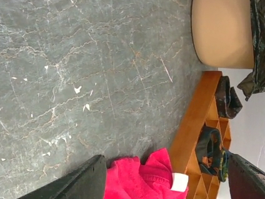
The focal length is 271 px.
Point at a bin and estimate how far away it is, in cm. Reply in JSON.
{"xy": [221, 21], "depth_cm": 55.8}
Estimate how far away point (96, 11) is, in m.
0.313
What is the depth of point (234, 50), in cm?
57.9
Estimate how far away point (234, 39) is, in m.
0.561
